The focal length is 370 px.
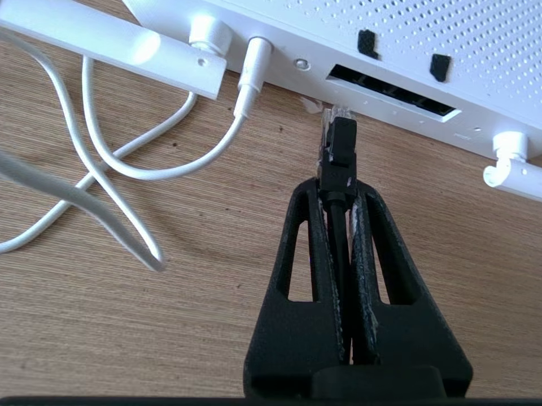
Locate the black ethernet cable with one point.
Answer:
(337, 154)

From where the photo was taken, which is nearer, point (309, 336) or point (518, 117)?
point (309, 336)

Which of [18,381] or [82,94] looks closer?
[18,381]

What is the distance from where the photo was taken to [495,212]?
164mm

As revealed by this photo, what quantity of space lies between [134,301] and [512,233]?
16.6 cm

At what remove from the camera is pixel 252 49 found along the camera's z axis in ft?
0.410

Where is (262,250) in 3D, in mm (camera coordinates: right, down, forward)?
(-3, 18, 135)

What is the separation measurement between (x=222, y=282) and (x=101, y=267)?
39 mm

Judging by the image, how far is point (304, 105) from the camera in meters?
0.151

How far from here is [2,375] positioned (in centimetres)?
10.9

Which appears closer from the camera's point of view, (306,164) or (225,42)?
(225,42)

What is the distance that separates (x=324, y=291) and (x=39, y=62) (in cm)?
12.3

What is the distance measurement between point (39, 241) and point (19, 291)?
0.051ft

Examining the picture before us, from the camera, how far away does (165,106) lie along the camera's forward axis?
0.139m

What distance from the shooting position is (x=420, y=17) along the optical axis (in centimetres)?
13.1

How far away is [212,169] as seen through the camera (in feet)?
0.452

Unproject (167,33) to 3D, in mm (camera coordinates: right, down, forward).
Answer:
(-36, -60, 134)

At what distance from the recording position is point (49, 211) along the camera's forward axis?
12.0 centimetres
